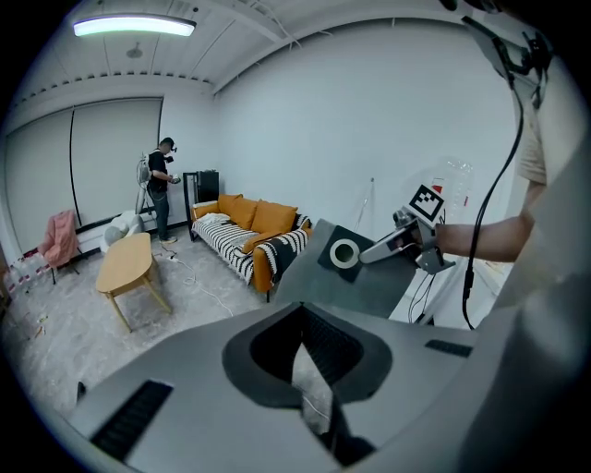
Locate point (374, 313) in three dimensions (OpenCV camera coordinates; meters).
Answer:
(0.147, 0.148, 0.228)

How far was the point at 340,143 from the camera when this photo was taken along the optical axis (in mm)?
1037

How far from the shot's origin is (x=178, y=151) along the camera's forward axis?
1818mm

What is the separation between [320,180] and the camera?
124.6 cm

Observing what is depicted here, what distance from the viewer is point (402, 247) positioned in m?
0.218

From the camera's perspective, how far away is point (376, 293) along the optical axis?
0.237 metres

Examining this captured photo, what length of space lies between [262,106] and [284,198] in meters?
1.243

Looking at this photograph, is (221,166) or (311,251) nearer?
(311,251)

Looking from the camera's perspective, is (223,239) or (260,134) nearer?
(223,239)

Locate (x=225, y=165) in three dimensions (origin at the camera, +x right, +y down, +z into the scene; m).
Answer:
(-1.249, -1.232, 2.157)

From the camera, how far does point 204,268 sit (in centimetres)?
142.1

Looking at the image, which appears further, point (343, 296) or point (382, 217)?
point (382, 217)

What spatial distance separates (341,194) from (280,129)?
1.008 m

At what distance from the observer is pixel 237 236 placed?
4.584 ft

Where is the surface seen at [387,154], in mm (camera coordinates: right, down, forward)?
(672, -608, 857)

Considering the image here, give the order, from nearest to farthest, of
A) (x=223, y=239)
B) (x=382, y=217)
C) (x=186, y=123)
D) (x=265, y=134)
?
(x=382, y=217), (x=223, y=239), (x=265, y=134), (x=186, y=123)

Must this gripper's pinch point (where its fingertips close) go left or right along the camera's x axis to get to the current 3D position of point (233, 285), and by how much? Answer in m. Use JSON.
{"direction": "left", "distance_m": 0.640}

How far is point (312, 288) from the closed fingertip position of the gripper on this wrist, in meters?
0.184

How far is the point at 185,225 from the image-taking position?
7.794ft

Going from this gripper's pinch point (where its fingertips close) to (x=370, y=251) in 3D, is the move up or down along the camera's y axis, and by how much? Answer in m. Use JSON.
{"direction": "up", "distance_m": 0.024}

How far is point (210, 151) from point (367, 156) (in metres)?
2.700

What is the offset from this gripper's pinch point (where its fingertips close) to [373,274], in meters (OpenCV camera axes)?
(0.139, 0.021, 0.136)

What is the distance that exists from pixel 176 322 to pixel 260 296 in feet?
2.456

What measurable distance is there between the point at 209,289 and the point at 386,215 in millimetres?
1692

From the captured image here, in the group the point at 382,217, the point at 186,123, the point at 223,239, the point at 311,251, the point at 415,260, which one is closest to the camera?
the point at 415,260

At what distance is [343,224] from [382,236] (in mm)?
360

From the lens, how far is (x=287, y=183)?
4.857ft
